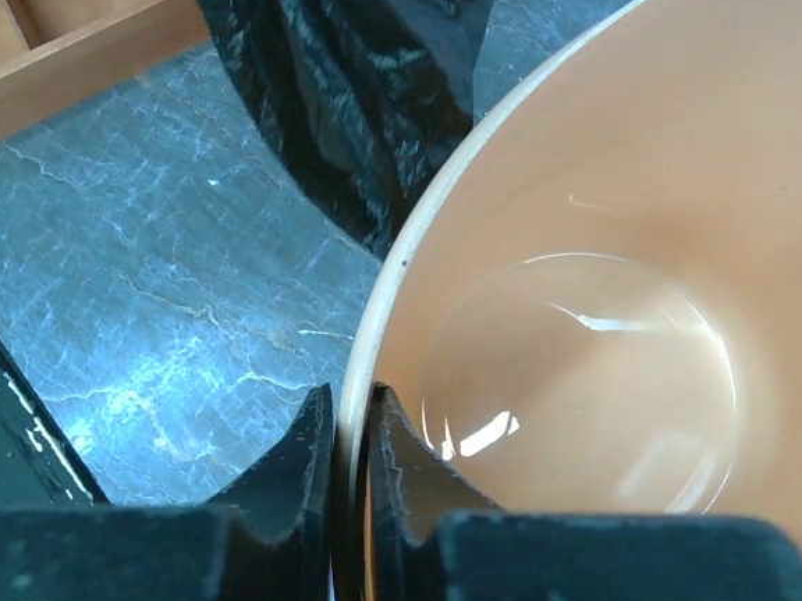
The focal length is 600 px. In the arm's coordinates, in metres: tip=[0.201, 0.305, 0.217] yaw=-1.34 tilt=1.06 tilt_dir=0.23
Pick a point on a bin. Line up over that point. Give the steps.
Bin: pixel (677, 274)
Going straight down, the gripper lands at: (352, 399)
Error right in the picture ≈ 0.103 m
Error up in the picture ≈ 0.041 m
Picture right, in the arm's axes = (cos(yaw), sin(yaw)) = (cos(-1.34), sin(-1.34)) = (0.229, -0.973)
Picture up, in the arm's axes = (-sin(yaw), cos(yaw)) = (0.973, 0.229)
Move = error right × picture right + error up × picture up = 0.103 × (0.229, -0.973) + 0.041 × (0.973, 0.229) = (0.063, -0.091) m
New position = tip + move = (0.201, 0.305) + (0.063, -0.091) = (0.264, 0.214) m
Distance to move = √(0.063² + (-0.091)²) = 0.111 m
Lined up to begin with (within 0.02 m)? 0.111 ≥ 0.02, so no
